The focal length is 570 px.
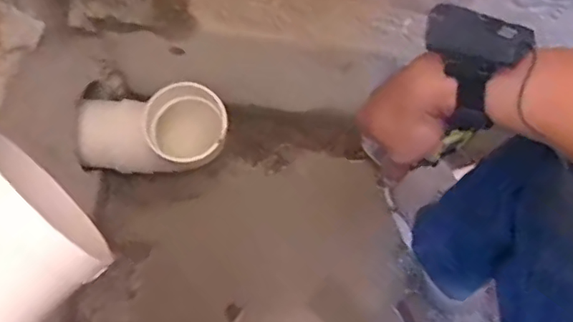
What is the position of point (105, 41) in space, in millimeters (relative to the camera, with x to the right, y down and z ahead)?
(-266, -175, 833)

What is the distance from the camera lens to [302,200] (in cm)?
104.2

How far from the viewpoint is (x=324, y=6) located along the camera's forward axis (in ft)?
2.56

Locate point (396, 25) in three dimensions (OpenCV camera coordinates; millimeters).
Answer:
(152, -188, 786)

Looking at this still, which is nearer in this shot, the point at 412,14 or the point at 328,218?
the point at 412,14

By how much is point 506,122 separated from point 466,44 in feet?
0.22

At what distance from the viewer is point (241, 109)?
37.99 inches

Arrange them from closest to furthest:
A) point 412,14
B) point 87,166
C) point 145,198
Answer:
1. point 412,14
2. point 87,166
3. point 145,198

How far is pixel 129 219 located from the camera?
98.4 centimetres

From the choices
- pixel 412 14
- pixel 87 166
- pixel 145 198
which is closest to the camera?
pixel 412 14

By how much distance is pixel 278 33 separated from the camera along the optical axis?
816 millimetres

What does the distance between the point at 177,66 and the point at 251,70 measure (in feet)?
0.40

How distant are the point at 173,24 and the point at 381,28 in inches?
11.58

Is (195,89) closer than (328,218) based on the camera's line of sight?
Yes

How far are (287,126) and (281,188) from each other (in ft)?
0.40

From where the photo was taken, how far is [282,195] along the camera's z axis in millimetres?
1039

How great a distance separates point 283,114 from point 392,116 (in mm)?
505

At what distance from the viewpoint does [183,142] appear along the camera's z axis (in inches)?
35.50

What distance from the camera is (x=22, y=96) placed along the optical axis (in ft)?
2.21

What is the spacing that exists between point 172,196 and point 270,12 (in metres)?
0.38

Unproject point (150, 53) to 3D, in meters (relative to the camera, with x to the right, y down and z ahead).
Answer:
(-0.207, -0.164, 0.862)

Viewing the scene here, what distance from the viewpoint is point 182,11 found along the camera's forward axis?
2.596ft
